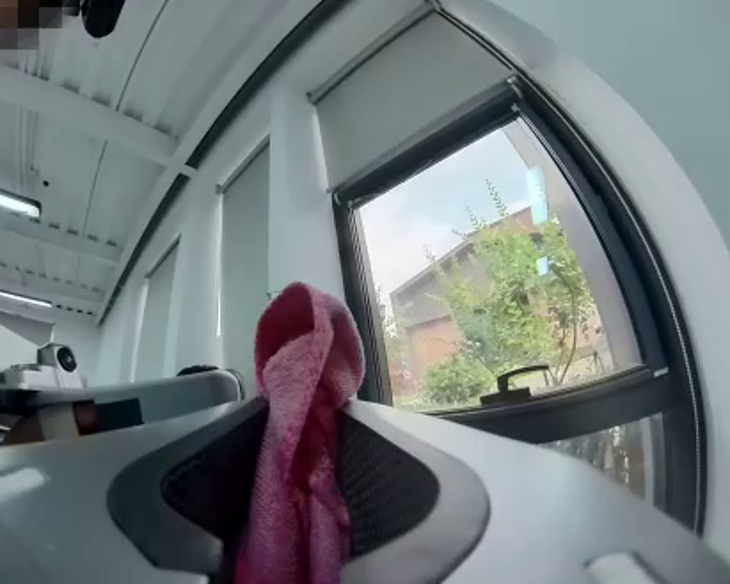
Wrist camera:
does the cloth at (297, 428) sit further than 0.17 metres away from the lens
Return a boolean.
false

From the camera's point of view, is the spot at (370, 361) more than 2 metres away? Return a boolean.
false

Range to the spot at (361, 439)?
around 0.082 metres

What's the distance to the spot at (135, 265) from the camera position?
around 2.449 metres

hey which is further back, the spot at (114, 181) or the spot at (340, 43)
the spot at (114, 181)

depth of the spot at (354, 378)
around 0.090 metres

